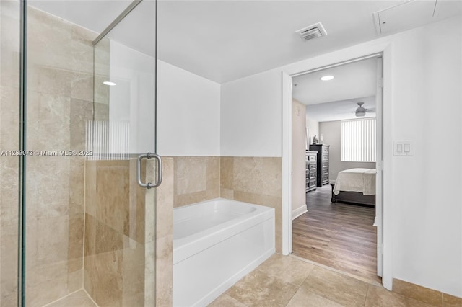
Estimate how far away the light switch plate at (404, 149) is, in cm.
182.4
